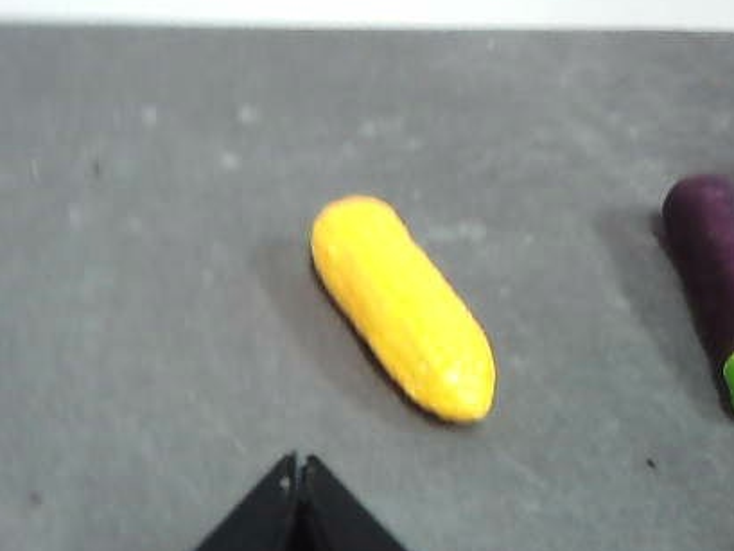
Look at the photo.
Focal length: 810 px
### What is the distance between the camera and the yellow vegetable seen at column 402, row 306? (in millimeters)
It's 319 mm away.

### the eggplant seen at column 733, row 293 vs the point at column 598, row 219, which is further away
The point at column 598, row 219, I'd say.

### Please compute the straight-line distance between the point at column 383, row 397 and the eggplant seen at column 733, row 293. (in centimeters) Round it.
Close to 16 cm.

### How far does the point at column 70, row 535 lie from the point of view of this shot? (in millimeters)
Around 248 mm.

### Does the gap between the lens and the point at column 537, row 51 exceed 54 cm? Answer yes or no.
yes

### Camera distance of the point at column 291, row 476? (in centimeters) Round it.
It's about 12 cm away.

